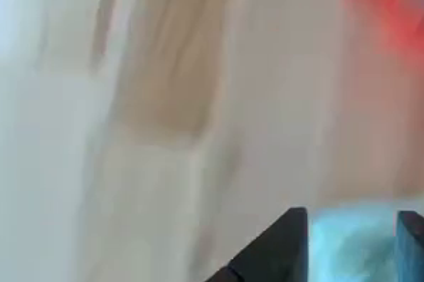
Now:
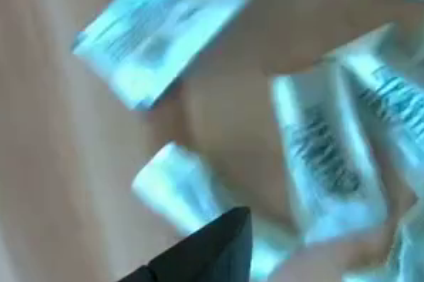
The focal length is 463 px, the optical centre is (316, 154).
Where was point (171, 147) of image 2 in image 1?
out of view
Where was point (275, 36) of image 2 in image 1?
out of view
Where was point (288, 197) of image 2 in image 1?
out of view
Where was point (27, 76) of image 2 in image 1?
out of view
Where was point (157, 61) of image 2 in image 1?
out of view
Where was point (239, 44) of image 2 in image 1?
out of view
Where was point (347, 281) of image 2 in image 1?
out of view
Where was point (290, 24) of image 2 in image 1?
out of view
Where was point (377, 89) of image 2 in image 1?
out of view
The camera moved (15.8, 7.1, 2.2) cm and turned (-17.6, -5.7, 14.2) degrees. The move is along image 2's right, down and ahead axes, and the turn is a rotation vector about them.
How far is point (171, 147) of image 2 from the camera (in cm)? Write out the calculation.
Same point in image 1: out of view, so can't triangulate
Depth by eye ≈ 16.2 cm
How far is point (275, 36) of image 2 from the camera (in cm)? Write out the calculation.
Same point in image 1: out of view, so can't triangulate
Depth by eye ≈ 15.3 cm
